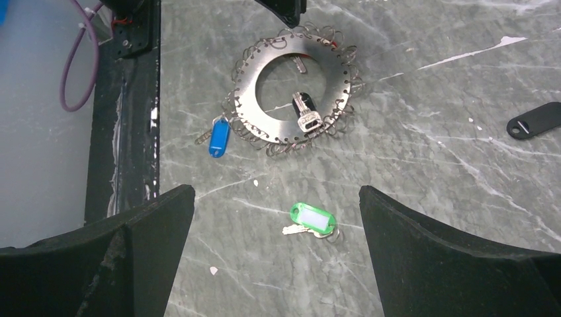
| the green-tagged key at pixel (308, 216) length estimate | 1.9 in |
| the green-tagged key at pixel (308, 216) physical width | 0.8 in |
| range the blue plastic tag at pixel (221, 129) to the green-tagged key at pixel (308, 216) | 6.0 in |
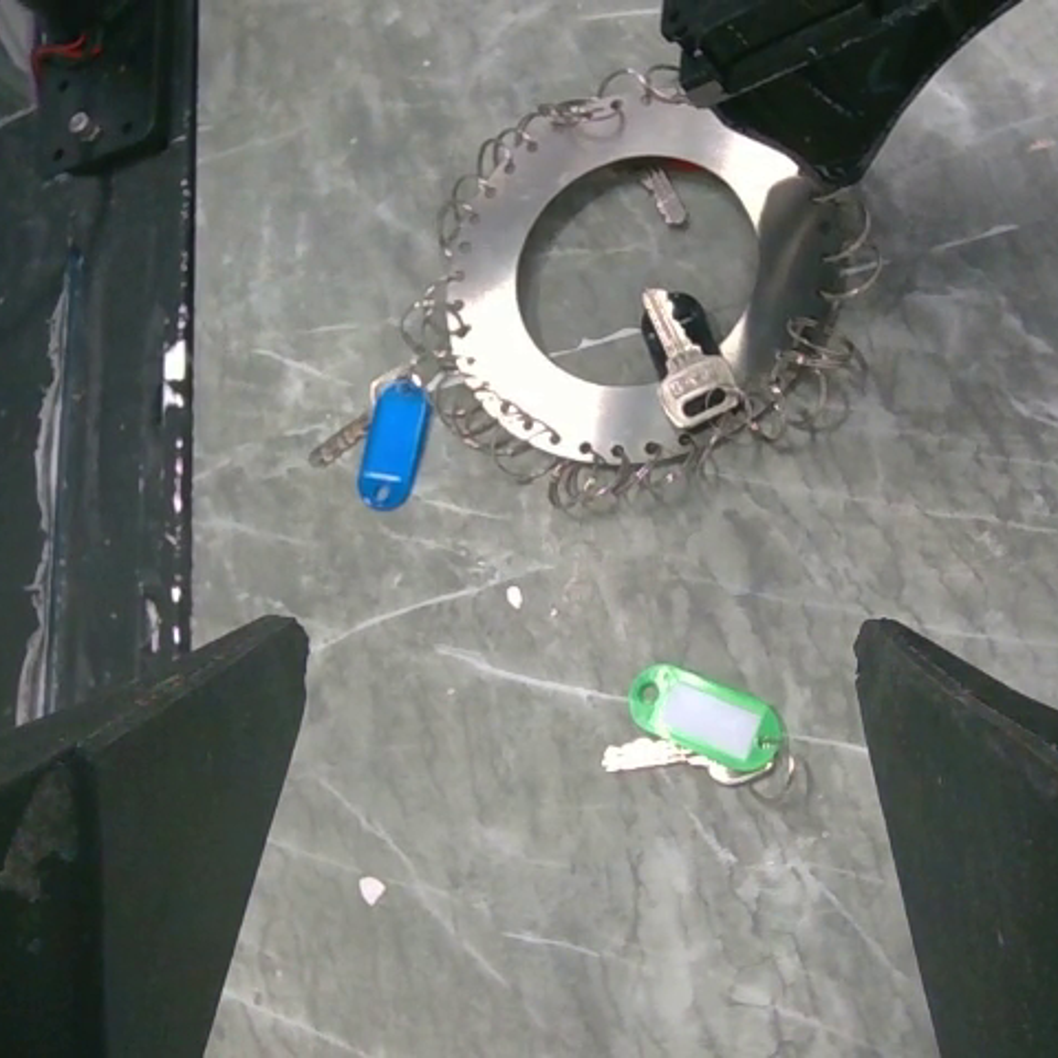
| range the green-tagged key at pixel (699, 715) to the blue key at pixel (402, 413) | 6.1 in |
